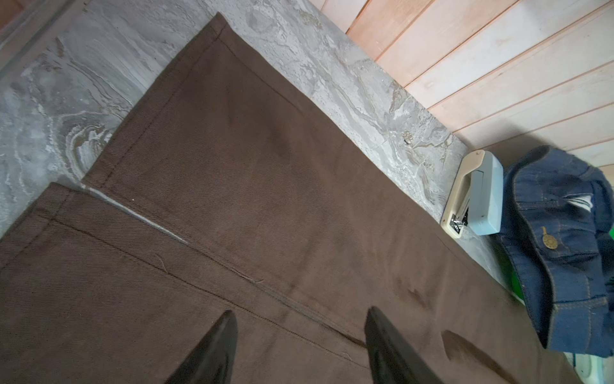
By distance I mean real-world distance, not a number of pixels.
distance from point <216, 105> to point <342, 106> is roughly 17.1 centimetres
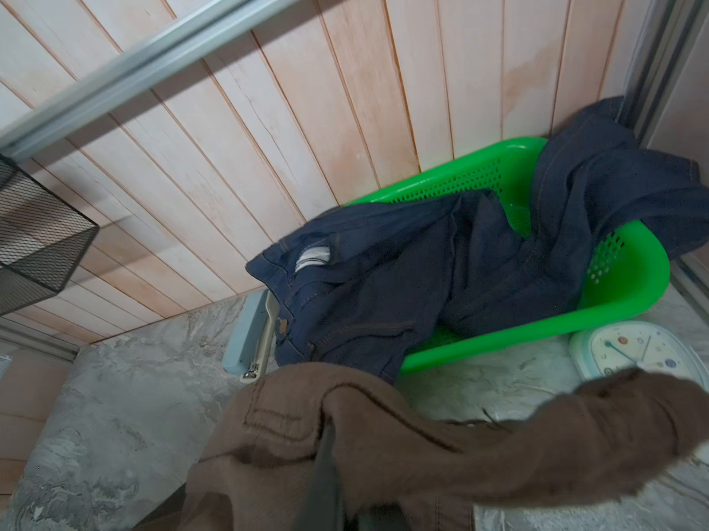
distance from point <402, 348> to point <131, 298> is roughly 59.8 centimetres
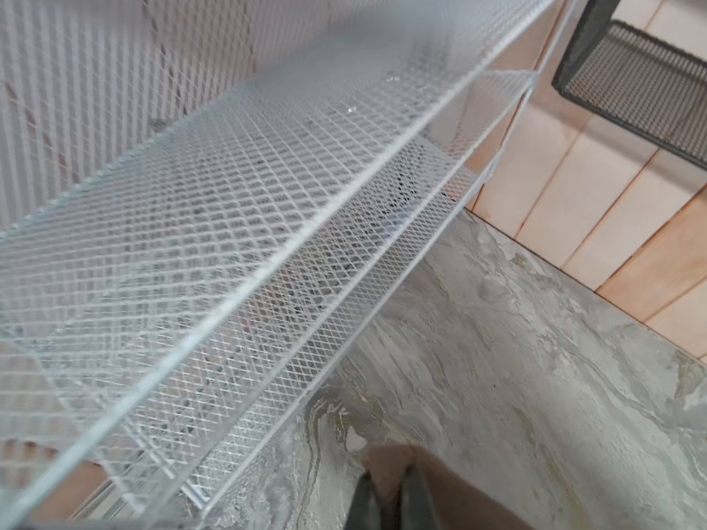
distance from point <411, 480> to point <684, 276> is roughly 46.2 centimetres
